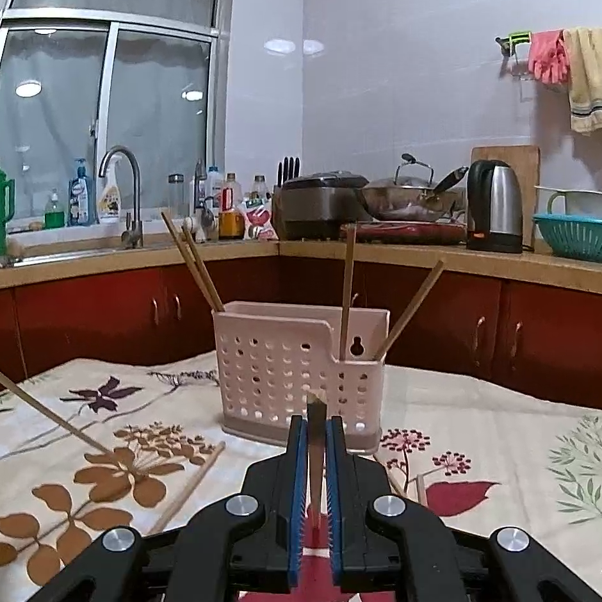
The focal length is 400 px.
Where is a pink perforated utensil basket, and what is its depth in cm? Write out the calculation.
Position in the image: (275, 349)
Endpoints: (218, 370), (382, 381)
Apparent size = √((382 - 218)² + (381 - 370)²) = 164 px
Real size ≈ 18.0 cm
Depth = focal length · real size / apparent size = 400 · 18.0 / 164 = 43.9 cm
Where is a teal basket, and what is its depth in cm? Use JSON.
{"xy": [574, 237], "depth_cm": 80.6}
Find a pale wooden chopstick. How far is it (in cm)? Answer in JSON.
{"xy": [179, 500], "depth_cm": 32.5}
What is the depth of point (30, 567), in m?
0.208
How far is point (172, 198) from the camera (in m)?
1.565
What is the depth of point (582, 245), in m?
0.803
